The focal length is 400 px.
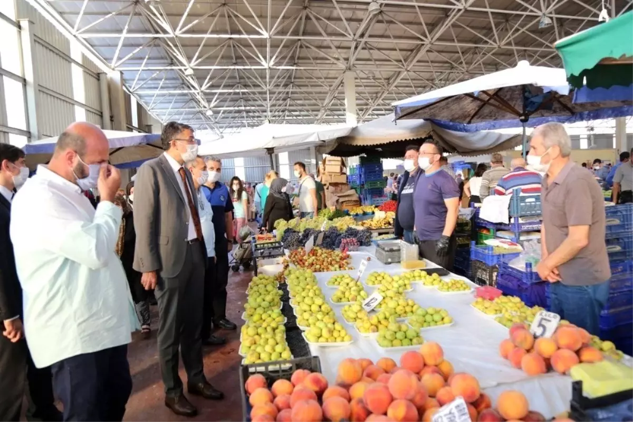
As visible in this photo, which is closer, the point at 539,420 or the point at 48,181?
the point at 539,420

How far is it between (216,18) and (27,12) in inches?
182

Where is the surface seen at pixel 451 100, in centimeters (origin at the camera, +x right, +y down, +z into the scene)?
(199, -164, 585)

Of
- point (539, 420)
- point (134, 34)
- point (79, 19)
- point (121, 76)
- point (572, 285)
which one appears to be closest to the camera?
point (539, 420)

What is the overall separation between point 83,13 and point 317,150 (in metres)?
8.49

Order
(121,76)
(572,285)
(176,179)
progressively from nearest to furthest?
1. (572,285)
2. (176,179)
3. (121,76)

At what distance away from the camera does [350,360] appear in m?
1.51

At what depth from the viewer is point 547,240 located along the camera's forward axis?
2.23 m

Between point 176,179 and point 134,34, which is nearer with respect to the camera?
point 176,179

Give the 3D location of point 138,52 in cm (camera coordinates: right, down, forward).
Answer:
(-666, -596, 1484)

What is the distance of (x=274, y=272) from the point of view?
148 inches

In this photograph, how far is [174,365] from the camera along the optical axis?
258cm

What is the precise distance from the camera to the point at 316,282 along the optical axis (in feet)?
9.77

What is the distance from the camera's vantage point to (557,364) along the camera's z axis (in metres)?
1.54

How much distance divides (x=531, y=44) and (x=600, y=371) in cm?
1822

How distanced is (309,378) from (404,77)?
1996cm

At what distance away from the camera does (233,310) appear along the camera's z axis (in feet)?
16.7

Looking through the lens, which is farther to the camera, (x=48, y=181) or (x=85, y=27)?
(x=85, y=27)

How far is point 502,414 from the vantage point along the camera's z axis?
122cm

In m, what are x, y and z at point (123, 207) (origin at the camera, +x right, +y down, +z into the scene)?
(-2.15, -0.04, 4.40)

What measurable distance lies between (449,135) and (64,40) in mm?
11986

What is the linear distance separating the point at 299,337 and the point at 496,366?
3.34 ft

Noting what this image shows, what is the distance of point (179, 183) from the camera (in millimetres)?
2613
